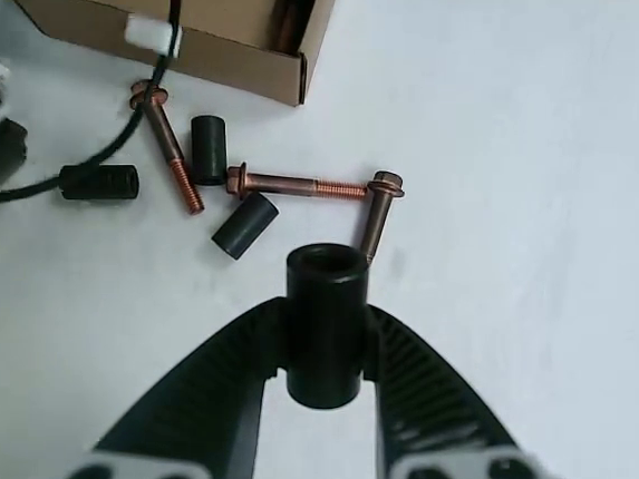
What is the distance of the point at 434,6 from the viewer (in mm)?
288

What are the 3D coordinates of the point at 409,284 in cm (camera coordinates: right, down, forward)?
(4.7, 2.4, 26.3)

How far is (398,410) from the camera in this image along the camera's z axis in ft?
0.305

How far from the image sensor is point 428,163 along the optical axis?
274 millimetres

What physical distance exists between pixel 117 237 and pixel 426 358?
0.199m

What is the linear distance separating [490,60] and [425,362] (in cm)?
22.9

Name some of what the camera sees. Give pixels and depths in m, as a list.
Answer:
- cardboard box (186,37): 0.236 m
- black sleeve (326,318): 0.118 m

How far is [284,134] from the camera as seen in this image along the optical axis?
10.73 inches

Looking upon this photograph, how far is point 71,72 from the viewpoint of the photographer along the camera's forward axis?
0.895ft

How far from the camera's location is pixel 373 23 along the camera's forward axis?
28.5 centimetres

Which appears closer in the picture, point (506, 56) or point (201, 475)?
point (201, 475)

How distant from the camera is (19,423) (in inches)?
9.72

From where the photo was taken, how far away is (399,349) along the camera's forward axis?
0.377 feet

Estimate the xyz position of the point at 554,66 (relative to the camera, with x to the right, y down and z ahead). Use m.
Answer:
(0.134, -0.098, 0.286)

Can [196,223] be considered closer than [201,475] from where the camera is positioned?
No

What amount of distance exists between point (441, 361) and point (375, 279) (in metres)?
0.154

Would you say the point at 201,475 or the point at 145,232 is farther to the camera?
the point at 145,232

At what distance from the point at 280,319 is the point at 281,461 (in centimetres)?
15.2
